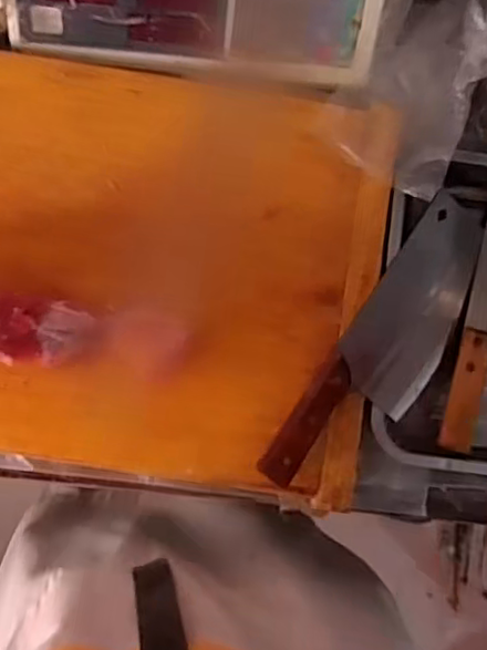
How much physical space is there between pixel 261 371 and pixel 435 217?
0.217m

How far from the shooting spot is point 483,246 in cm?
66.4

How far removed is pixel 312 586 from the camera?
2.133 ft

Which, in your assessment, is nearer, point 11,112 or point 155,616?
point 155,616

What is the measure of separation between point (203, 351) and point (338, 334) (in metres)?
0.121

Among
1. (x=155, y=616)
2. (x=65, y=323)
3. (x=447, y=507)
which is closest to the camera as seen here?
(x=155, y=616)

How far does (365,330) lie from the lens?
64.1 centimetres

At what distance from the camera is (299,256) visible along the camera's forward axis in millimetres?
623

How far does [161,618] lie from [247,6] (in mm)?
504

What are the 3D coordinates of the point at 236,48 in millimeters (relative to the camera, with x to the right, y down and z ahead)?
(-7, -255, 622)

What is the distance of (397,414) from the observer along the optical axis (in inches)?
24.76

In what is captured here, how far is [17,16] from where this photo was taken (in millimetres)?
605

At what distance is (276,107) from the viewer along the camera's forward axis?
0.614 meters

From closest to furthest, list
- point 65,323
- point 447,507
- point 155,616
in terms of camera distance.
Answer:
1. point 155,616
2. point 65,323
3. point 447,507

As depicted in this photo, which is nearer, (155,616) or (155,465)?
(155,616)

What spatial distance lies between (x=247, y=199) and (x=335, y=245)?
0.090 meters

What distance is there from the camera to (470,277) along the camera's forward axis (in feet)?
2.167

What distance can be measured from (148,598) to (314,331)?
258 millimetres

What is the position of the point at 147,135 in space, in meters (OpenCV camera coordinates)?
(-0.088, -0.173, 0.618)

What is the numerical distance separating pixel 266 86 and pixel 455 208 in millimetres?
212

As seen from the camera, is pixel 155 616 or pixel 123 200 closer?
pixel 155 616

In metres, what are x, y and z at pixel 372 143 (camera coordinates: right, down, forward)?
(0.116, -0.166, 0.624)

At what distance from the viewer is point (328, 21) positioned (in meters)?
0.594
